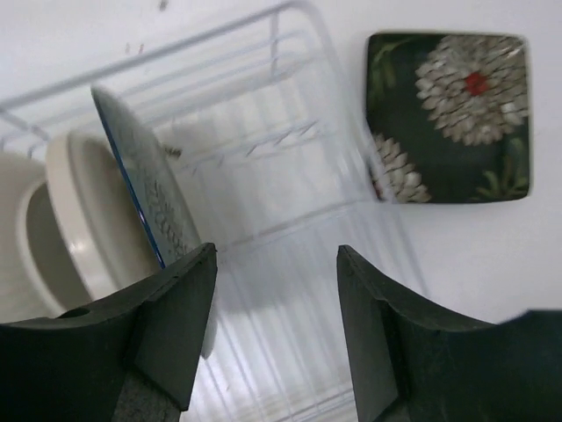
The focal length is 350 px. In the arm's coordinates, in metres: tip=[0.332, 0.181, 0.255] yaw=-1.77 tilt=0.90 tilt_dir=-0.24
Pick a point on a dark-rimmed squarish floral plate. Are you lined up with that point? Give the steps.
Dark-rimmed squarish floral plate: at (448, 114)
Spot straight below the gripper: (275, 232)
Offset right in the picture ≈ 0.204 m
Offset up in the picture ≈ 0.139 m
Picture right, in the arm's axes = (cos(yaw), sin(yaw)) = (cos(-1.77), sin(-1.77)) = (-0.198, -0.980)
Picture up, in the arm's axes = (-sin(yaw), cos(yaw)) = (0.980, -0.198)
Move = offset right × picture right + offset up × picture up = 0.204 × (-0.198, -0.980) + 0.139 × (0.980, -0.198) = (0.096, -0.227) m
New position = tip + move = (0.332, 0.181) + (0.096, -0.227) = (0.428, -0.046) m
Distance to move = √(0.096² + (-0.227)²) = 0.246 m
Lined up (within 0.02 m)? 0.246 ≥ 0.02, so no
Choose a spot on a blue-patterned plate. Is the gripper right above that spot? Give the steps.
Blue-patterned plate: at (149, 193)
Spot straight below the gripper: (275, 232)
Offset right in the picture ≈ -0.067 m
Offset up in the picture ≈ 0.028 m
Picture right, in the arm's axes = (cos(yaw), sin(yaw)) = (cos(-1.77), sin(-1.77)) = (-0.198, -0.980)
Picture up, in the arm's axes = (-sin(yaw), cos(yaw)) = (0.980, -0.198)
Move = offset right × picture right + offset up × picture up = -0.067 × (-0.198, -0.980) + 0.028 × (0.980, -0.198) = (0.041, 0.060) m
New position = tip + move = (0.332, 0.181) + (0.041, 0.060) = (0.373, 0.241) m
Distance to move = √(0.041² + 0.060²) = 0.073 m
Lined up (within 0.02 m)? 0.073 ≥ 0.02, so no
